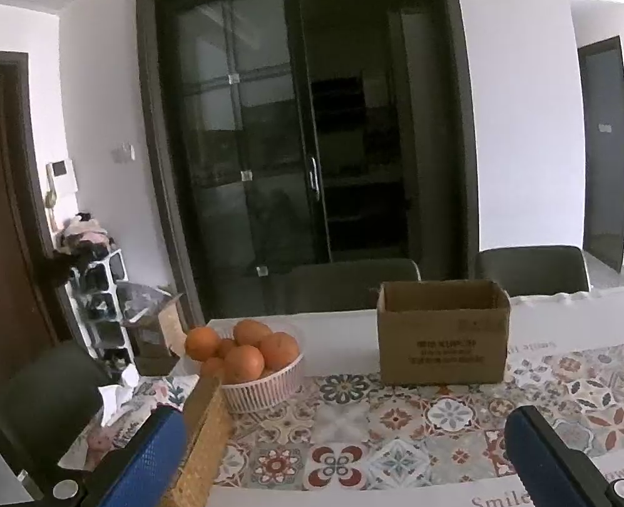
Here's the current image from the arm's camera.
**Find the distance between the open brown cardboard box at 442,332 and the camera.**
0.620 meters.

**Tell me how far into the scene the woven tissue box at 196,455 sits, measured from the camera.**
0.468 meters.

**Measure the straight-line distance from the open brown cardboard box at 442,332 to the spot at pixel 246,66.**
1.664 meters.

**Find the distance between the spot at pixel 246,66 and the camera.**
1.759 meters.

